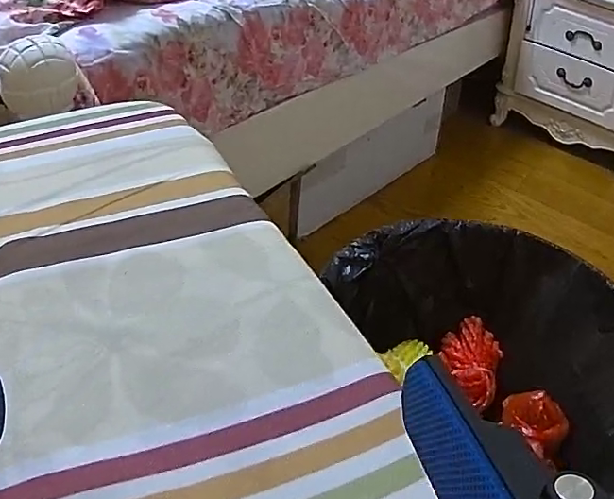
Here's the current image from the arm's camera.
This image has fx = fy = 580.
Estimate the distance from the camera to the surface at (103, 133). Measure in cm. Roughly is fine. 41
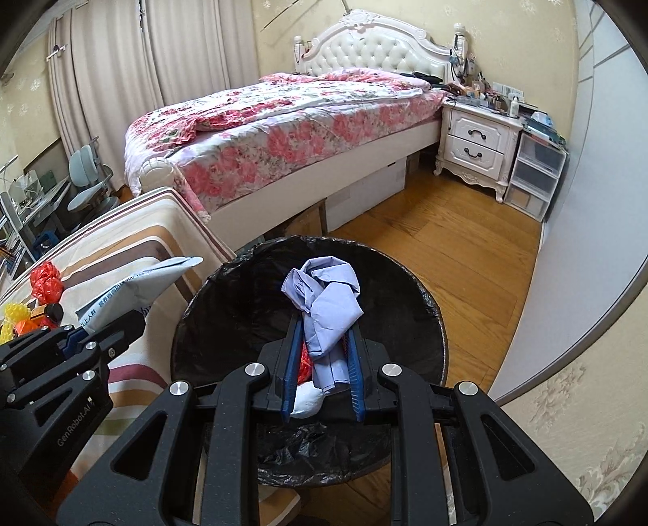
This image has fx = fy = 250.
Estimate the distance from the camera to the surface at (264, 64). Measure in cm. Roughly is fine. 242
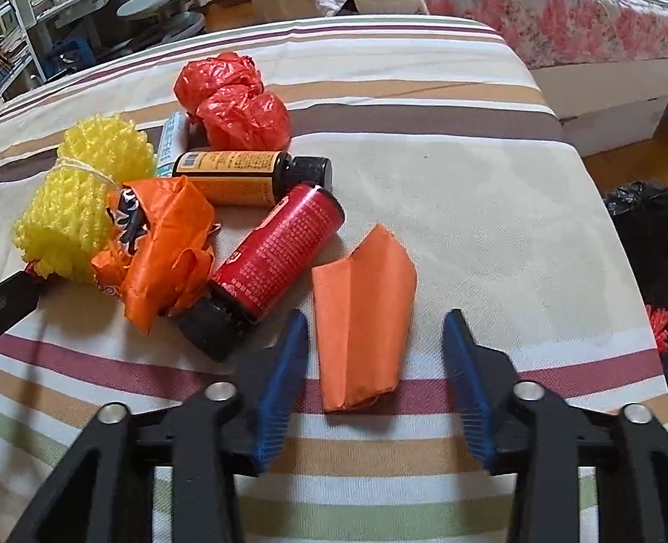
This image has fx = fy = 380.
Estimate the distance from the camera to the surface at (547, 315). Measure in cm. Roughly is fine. 12
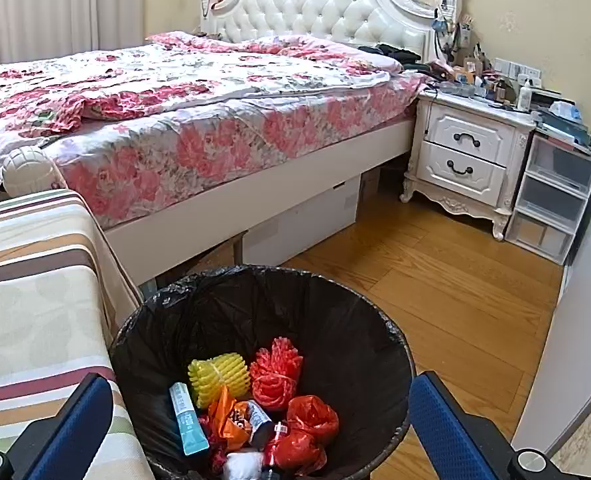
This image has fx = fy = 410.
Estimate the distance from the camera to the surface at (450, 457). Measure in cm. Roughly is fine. 8
